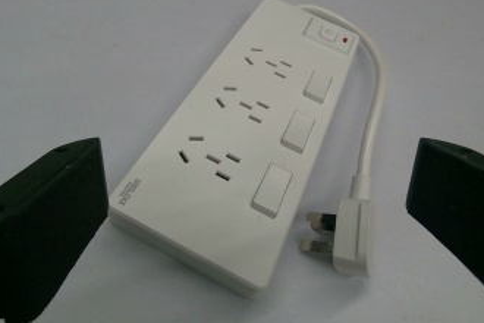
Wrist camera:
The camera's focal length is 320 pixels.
Before the grasp: does the power strip at pixel (207,196) fit within a 20 cm grip aperture?
A: No
B: Yes
B

